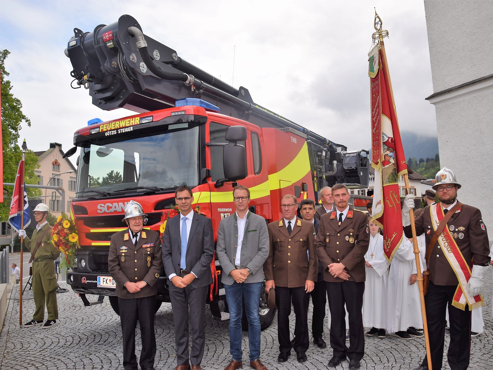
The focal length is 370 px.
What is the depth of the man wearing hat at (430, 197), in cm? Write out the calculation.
Edges: (428, 189), (428, 205)
Real size ≈ 25.1 cm
Size in the image = 205 - 189 = 16 px
Depth = focal length * real size / size in the image = 370 * 25.1 / 16 = 580.4 cm
